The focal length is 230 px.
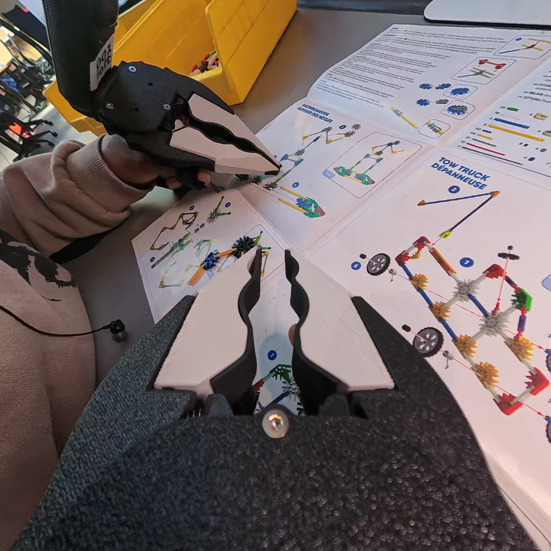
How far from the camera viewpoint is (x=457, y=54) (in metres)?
0.225

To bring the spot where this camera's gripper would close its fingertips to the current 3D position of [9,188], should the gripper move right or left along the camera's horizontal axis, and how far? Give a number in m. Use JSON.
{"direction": "left", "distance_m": 0.308}

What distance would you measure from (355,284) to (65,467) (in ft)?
0.518

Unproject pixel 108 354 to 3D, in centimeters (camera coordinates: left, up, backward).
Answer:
(16.3, -7.7, -22.6)

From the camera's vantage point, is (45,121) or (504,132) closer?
(504,132)

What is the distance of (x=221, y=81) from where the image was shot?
316mm

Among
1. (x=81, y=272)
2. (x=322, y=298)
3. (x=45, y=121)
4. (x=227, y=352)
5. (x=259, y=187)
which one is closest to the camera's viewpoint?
(x=227, y=352)

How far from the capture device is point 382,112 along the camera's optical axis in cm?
22.9

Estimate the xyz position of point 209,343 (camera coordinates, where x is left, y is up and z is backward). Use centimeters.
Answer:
(2.2, -2.2, -7.6)

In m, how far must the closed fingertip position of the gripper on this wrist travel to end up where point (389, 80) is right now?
0.245

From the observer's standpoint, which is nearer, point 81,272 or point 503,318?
point 503,318

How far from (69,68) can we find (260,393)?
26.9 centimetres

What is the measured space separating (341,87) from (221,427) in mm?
348

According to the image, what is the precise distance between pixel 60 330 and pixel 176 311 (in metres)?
0.219

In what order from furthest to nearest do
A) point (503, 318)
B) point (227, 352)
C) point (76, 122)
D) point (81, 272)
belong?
1. point (76, 122)
2. point (81, 272)
3. point (503, 318)
4. point (227, 352)

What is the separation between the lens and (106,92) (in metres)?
0.194

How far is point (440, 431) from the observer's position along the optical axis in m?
0.054

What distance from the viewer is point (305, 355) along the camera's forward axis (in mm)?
72

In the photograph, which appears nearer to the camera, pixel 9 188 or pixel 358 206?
pixel 358 206

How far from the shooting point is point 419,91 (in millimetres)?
222

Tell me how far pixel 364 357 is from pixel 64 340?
273mm

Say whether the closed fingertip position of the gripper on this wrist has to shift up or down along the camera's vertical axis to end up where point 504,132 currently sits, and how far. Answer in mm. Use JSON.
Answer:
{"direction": "up", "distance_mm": 92}

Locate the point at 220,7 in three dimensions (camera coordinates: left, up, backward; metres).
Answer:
(0.065, 0.316, -0.273)

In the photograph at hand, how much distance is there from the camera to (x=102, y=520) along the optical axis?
0.128 ft

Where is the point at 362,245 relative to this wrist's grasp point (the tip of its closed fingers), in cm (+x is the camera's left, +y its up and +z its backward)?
(-6.6, 0.8, -2.3)

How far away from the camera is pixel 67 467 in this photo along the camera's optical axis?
4.8 centimetres

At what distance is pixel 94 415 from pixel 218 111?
25.3cm
